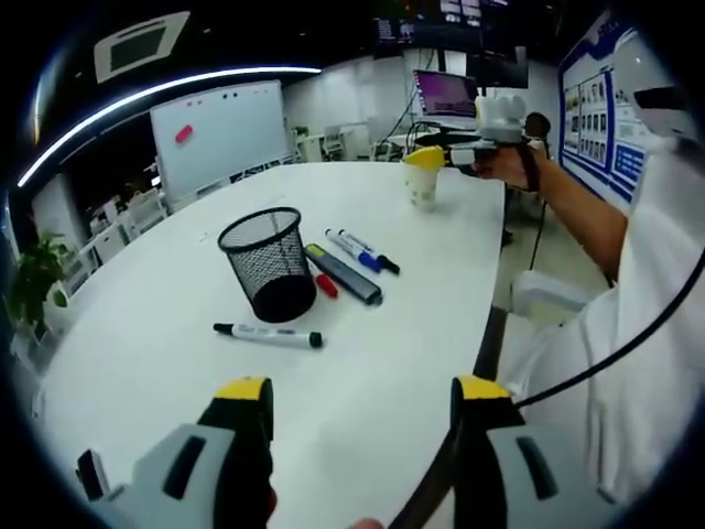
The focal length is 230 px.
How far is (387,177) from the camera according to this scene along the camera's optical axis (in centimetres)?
66.5

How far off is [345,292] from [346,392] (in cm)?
12.4

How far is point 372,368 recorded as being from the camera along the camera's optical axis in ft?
0.61

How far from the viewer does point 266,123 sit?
1199mm

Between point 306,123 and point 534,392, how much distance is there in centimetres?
589.8

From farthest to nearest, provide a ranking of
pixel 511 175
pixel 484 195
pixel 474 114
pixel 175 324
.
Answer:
pixel 474 114 > pixel 484 195 > pixel 511 175 > pixel 175 324

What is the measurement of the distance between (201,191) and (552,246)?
2648 mm

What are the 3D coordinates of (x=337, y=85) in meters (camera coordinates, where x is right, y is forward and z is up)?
(-0.504, 3.831, 3.909)

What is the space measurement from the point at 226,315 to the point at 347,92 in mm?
5181

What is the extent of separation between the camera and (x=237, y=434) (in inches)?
2.24

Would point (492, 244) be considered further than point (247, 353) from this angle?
Yes

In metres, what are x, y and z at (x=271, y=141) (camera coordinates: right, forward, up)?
(-0.589, 1.287, 0.833)

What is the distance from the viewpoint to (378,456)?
122 millimetres

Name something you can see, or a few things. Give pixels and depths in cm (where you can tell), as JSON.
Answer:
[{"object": "black mesh pen holder", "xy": [268, 262]}, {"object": "dark laser pointer", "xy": [345, 273], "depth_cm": 27.7}, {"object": "red marker", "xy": [323, 283], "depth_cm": 26.7}, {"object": "monitor", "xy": [446, 88], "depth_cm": 68.8}, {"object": "black cap", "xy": [224, 328], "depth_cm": 22.0}, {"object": "whiteboard", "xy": [220, 127], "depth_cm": 97.8}]

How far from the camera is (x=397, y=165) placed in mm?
802

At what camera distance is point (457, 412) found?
7.7 cm

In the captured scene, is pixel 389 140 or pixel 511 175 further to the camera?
pixel 389 140

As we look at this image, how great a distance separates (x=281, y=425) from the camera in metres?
0.14
